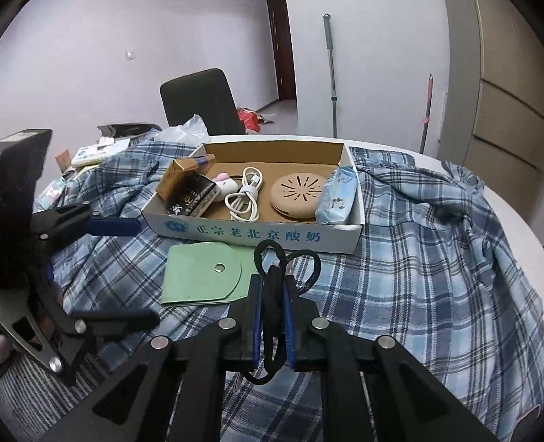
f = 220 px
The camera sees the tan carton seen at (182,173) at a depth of 230 millimetres.
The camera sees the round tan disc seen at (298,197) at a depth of 255 millimetres.
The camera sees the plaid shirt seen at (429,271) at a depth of 175 millimetres.
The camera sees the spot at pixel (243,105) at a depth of 2843 millimetres.
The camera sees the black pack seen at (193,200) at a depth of 245 millimetres.
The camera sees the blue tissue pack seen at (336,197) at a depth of 204 millimetres.
